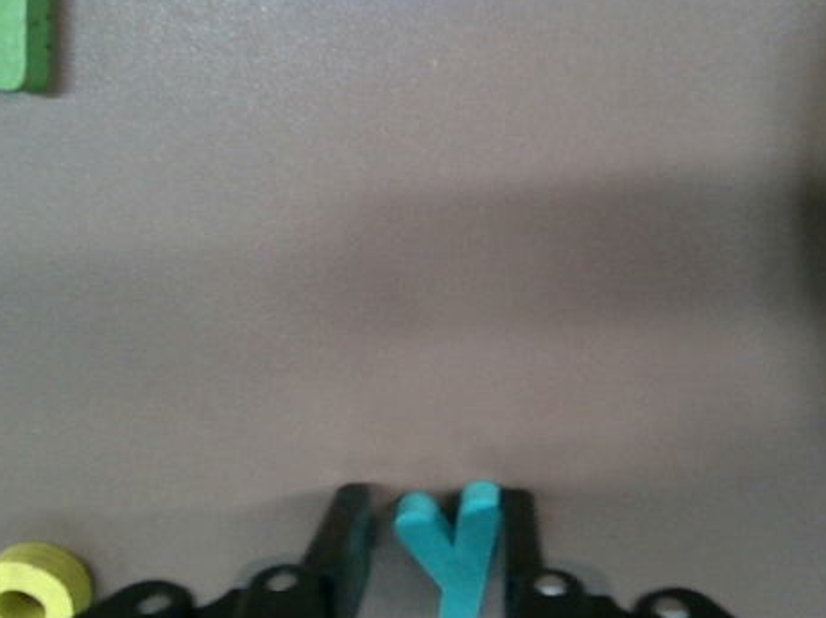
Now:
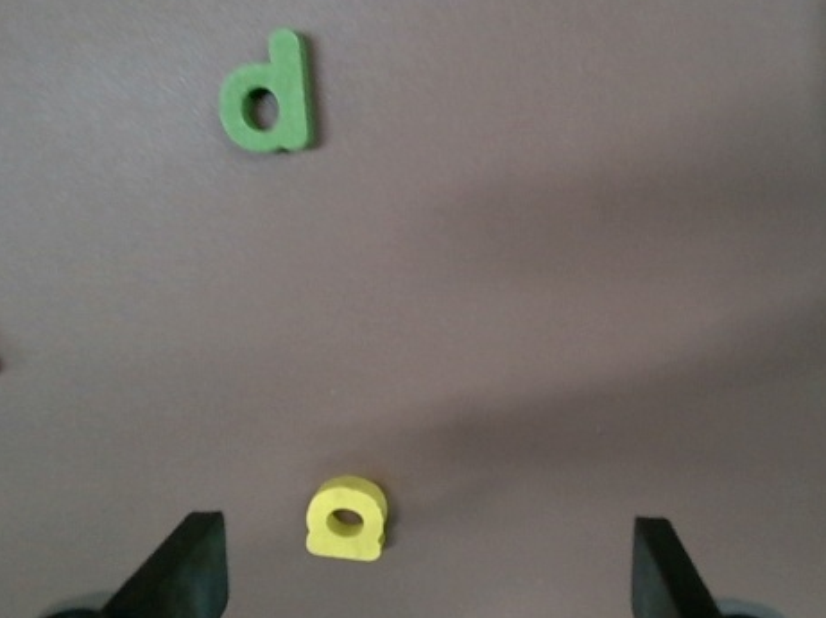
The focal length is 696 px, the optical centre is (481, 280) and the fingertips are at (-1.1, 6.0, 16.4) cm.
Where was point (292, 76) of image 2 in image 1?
out of view
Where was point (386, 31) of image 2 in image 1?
out of view
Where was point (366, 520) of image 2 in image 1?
[49, 610]
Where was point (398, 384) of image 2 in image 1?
[127, 437]
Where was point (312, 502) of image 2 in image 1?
out of view
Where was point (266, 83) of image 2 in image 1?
out of view
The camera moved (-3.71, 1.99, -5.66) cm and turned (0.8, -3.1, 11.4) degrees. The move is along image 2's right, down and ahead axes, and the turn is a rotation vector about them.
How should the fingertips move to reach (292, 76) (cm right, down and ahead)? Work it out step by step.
Match in image 1: out of view, so can't triangulate
Depth by eye ≈ 18.8 cm
Right of the camera = (x - centre x) · depth / focal length = (292 - 481) · 18.8 / 696 = -5.1 cm
Down from the camera = (y - centre y) · depth / focal length = (76 - 280) · 18.8 / 696 = -5.5 cm
From the fingertips = (right, down, depth) - fingertips = (-5.1, -5.5, 18.8) - (-1.1, 6.0, 16.4) = (-4.0, -11.5, 2.4) cm
Between the fingers? no
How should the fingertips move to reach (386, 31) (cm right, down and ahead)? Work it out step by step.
Match in image 1: out of view, so can't triangulate
Depth by eye ≈ 19.2 cm
Right of the camera = (x - centre x) · depth / focal length = (386 - 481) · 19.2 / 696 = -2.6 cm
Down from the camera = (y - centre y) · depth / focal length = (31 - 280) · 19.2 / 696 = -6.9 cm
From the fingertips = (right, down, depth) - fingertips = (-2.6, -6.9, 19.2) - (-1.1, 6.0, 16.4) = (-1.5, -12.9, 2.8) cm
Between the fingers? no
